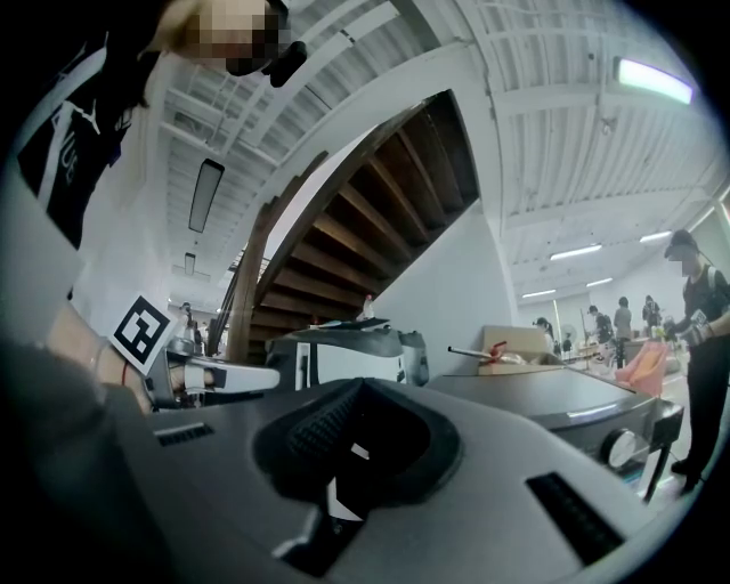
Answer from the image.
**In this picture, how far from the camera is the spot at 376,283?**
It's about 6.7 feet away.

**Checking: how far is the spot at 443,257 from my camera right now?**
It's roughly 5.9 feet from the lens.

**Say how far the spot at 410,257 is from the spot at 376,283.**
Roughly 1.6 feet in a straight line.

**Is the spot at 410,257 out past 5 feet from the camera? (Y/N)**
Y.

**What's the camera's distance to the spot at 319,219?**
Somewhere near 3.7 feet.

